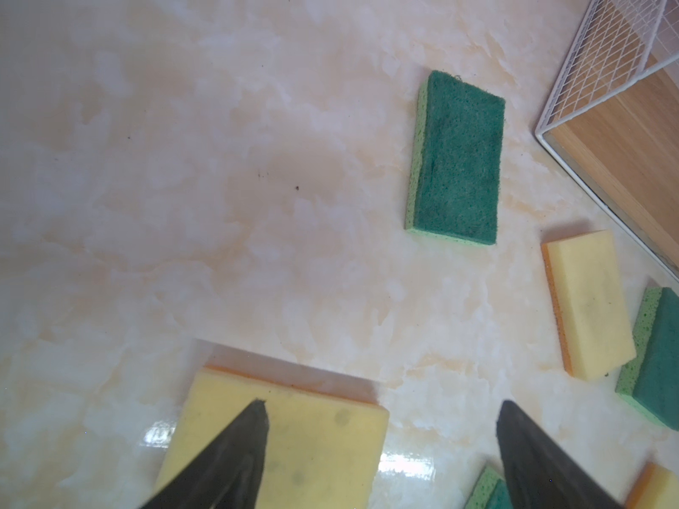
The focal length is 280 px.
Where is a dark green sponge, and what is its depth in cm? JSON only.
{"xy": [655, 380], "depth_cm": 27.3}
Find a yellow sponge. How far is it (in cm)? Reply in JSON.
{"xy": [578, 258], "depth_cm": 25.1}
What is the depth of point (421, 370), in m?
0.21
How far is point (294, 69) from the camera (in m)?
0.20
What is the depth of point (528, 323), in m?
0.25
